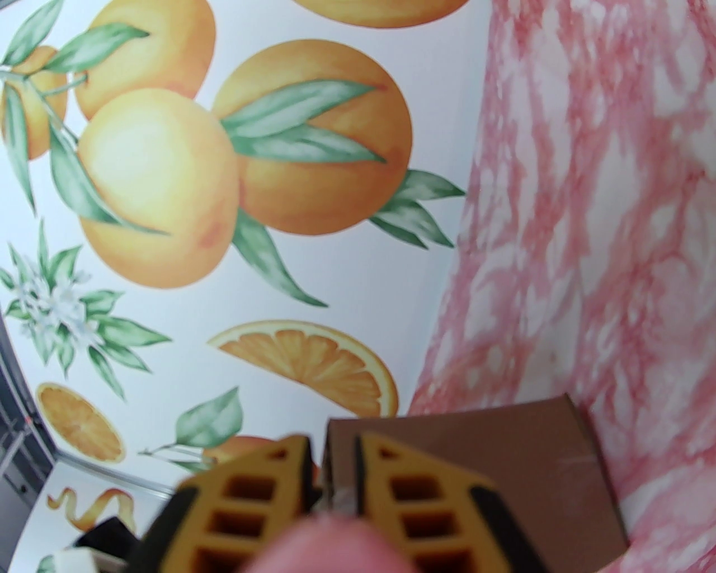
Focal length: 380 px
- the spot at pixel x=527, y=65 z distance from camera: 0.295 meters.
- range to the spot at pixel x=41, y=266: 0.537 meters.
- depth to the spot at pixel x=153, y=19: 0.382 meters.
